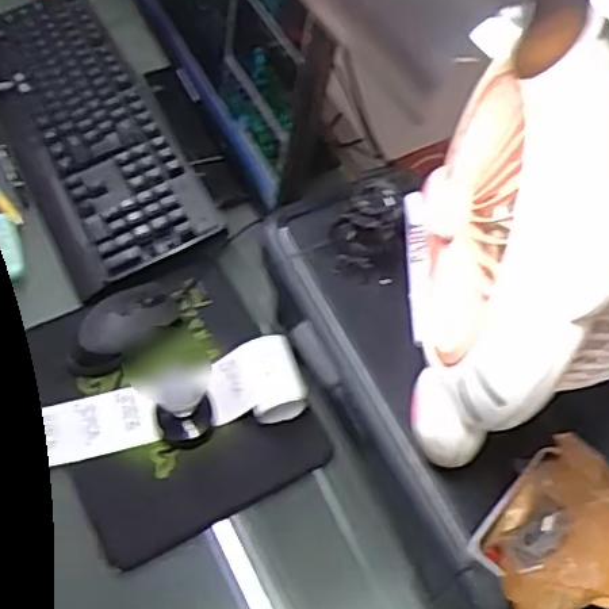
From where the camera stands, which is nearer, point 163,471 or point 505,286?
point 505,286

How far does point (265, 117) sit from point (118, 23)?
423 mm

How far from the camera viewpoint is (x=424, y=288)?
0.589 meters

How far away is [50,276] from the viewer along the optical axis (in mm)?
736

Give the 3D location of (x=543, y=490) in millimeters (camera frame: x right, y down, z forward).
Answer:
(158, 123, 504)

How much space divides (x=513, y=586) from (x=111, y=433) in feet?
1.184

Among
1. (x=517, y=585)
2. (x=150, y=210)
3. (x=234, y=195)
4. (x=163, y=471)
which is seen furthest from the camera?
(x=234, y=195)

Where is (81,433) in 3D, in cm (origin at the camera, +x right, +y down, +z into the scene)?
(-19.4, 11.2, 66.1)

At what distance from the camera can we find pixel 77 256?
2.431 ft

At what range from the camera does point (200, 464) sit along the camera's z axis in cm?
65.5

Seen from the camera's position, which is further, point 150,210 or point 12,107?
point 12,107

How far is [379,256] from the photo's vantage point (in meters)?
0.616

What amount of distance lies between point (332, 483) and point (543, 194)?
1.178 ft

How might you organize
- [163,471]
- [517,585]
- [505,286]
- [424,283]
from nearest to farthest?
[505,286] → [517,585] → [424,283] → [163,471]

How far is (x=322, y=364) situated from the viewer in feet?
2.157

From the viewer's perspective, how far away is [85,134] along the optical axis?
80.7 cm

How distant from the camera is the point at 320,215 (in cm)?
64.8

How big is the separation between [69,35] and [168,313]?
391mm

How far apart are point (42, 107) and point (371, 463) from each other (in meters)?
0.531

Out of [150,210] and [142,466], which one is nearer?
[142,466]

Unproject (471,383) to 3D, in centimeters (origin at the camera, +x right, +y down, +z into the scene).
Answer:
(9.4, 4.4, 42.5)

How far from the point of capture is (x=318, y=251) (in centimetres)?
64.0

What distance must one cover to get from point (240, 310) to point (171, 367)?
97mm
